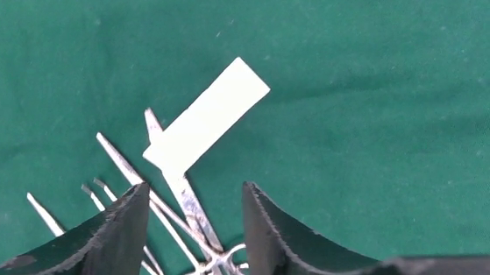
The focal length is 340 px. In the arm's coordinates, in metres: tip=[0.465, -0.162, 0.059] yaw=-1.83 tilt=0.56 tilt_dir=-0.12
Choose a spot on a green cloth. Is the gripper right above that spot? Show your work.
Green cloth: at (72, 23)
Going straight down, the gripper lands at: (205, 155)
Gap right in the image ≈ -0.066 m
Gap up in the image ≈ 0.068 m
Image right, in the arm's axes = (cos(yaw), sin(yaw)) = (cos(-1.83), sin(-1.83)) = (-0.256, -0.967)
Image up, in the arm's axes = (-sin(yaw), cos(yaw)) = (0.967, -0.256)
Move = gap right × image right + gap up × image up = -0.066 × (-0.256, -0.967) + 0.068 × (0.967, -0.256) = (0.083, 0.046) m
Goal = tip + move = (0.465, -0.162) + (0.083, 0.046) = (0.548, -0.116) m
Length of the move = √(0.083² + 0.046²) = 0.095 m
Lined up (within 0.02 m)? 0.095 ≥ 0.02, so no
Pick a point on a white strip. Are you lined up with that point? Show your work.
White strip: at (237, 88)
Going straight down, the gripper lands at: (205, 155)
Gap right in the image ≈ 0.017 m
Gap up in the image ≈ 0.037 m
Image right, in the arm's axes = (cos(yaw), sin(yaw)) = (cos(-1.83), sin(-1.83)) = (-0.256, -0.967)
Image up, in the arm's axes = (-sin(yaw), cos(yaw)) = (0.967, -0.256)
Move = gap right × image right + gap up × image up = 0.017 × (-0.256, -0.967) + 0.037 × (0.967, -0.256) = (0.031, -0.026) m
Goal = tip + move = (0.465, -0.162) + (0.031, -0.026) = (0.496, -0.188) m
Length of the move = √(0.031² + (-0.026)²) = 0.040 m
Lined up (within 0.02 m)? 0.040 ≥ 0.02, so no
